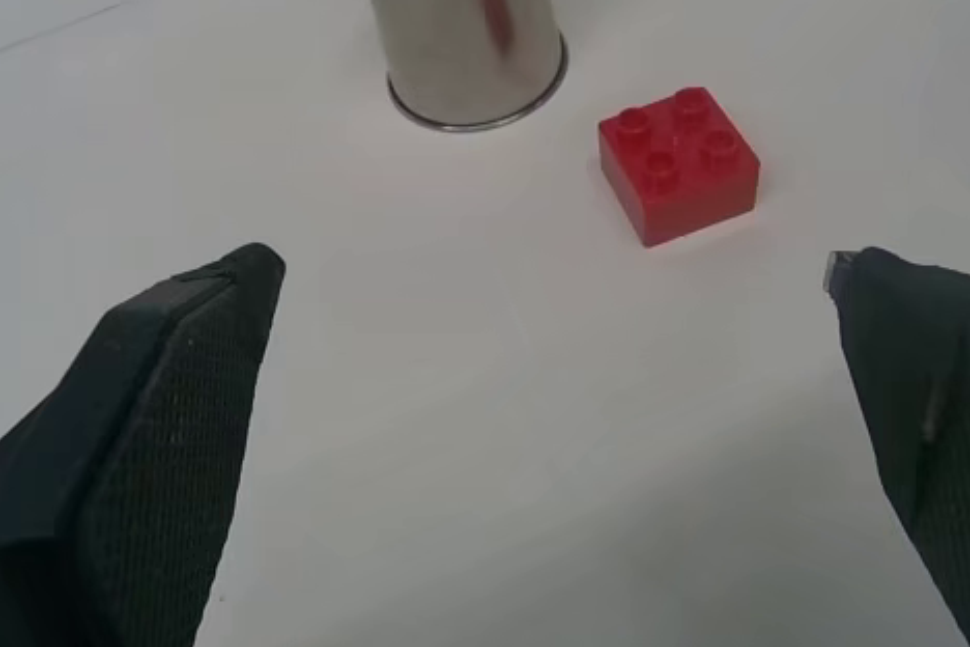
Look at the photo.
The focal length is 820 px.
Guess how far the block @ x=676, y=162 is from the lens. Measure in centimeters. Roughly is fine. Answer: 20
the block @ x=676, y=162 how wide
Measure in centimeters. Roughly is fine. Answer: 3
